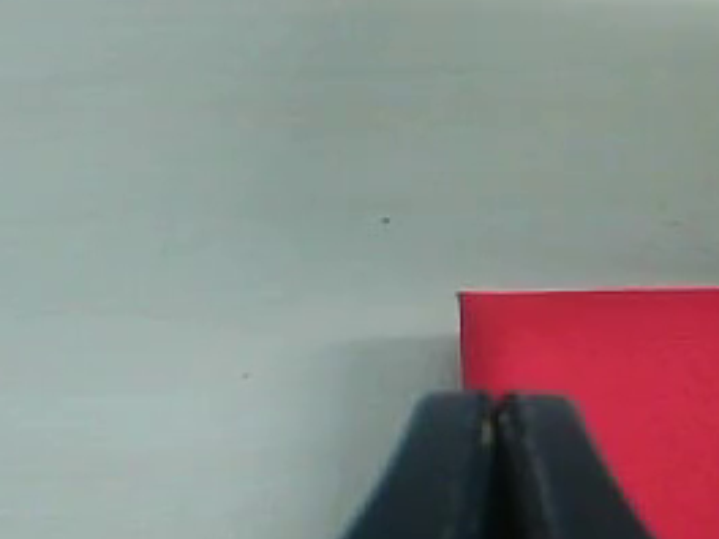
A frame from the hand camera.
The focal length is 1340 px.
If I'm looking through this camera, how far away is point (306,115)? No need to be exact.
Answer:
23 in
Camera-to-point (548,210) range? No need to be exact.
Answer:
20 in
Find the depth of point (475,295). No need to be exact.
Answer:
17 in
Need the closer of point (627,515) and point (382,91) to the camera.
Answer:
Point (627,515)
does point (192,134) sit closer to the lens than point (110,268) does
True or false?
Answer:
False
I'm wondering how far point (306,115) is from point (110,268). No need to be exact.
Answer:
5 in
